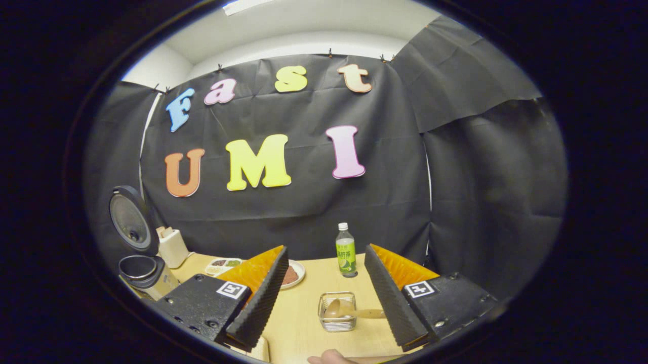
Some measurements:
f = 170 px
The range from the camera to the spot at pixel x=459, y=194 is 580 millimeters.
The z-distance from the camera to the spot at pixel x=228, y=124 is 776 millimeters.
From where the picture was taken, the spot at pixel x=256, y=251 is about 753 millimeters away.
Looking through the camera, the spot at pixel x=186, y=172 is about 709 millimeters away.
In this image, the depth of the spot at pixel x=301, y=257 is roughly 790 millimeters.
